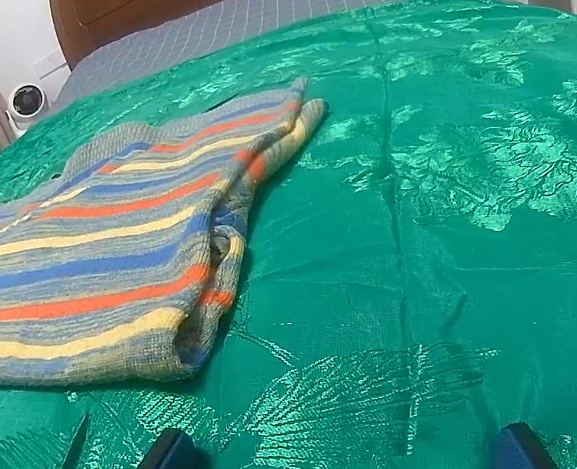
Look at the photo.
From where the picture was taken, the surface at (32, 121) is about 187.0 cm away.
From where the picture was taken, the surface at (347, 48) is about 45.6 cm away.
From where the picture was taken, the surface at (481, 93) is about 23.6 cm away.
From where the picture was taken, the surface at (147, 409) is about 11.4 cm away.
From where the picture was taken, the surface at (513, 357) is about 9.2 cm away.
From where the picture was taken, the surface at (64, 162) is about 44.5 cm away.
